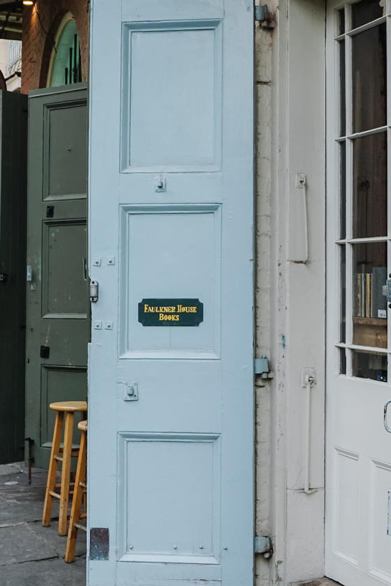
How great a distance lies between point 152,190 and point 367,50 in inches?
49.7

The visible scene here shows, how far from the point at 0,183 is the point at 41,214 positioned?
19.6 inches

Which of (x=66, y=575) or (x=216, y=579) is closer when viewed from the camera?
(x=216, y=579)

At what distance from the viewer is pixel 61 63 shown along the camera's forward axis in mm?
9092

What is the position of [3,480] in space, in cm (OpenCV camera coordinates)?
(-160, 156, 771)

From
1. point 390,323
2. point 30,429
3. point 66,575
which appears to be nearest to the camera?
point 390,323

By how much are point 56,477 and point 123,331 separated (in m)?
3.04

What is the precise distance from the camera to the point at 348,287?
450 cm

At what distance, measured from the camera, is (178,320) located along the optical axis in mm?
4483

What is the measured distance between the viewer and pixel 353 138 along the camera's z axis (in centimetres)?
443

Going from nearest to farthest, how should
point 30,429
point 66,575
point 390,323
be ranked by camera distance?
1. point 390,323
2. point 66,575
3. point 30,429

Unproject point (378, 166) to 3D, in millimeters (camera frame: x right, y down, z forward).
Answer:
(871, -602, 4257)

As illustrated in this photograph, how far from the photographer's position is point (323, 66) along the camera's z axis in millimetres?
4570

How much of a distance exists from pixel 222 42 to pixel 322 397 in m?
1.85

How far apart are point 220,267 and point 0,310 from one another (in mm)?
2949

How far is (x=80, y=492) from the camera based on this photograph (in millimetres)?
5524

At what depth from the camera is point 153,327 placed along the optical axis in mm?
4494

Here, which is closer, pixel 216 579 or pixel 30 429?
pixel 216 579

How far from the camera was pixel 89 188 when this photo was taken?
4.49 m

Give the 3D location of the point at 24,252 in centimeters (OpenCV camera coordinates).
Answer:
(-134, -32, 709)

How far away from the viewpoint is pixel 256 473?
15.0 ft

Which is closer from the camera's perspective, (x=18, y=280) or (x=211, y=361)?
(x=211, y=361)

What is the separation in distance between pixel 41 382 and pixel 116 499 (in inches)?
97.1
